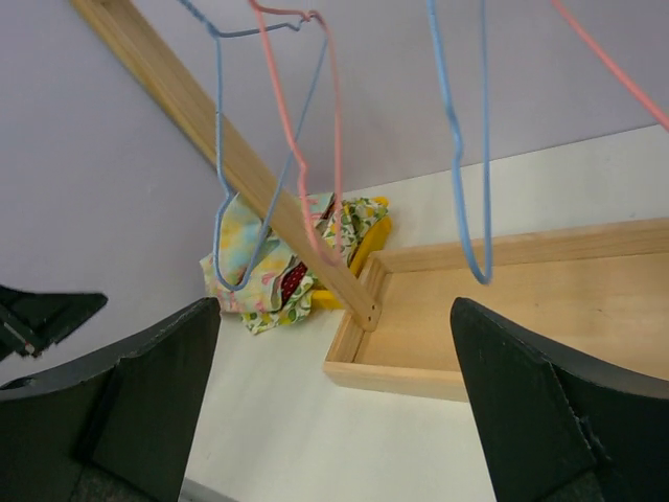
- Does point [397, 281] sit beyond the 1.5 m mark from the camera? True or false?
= False
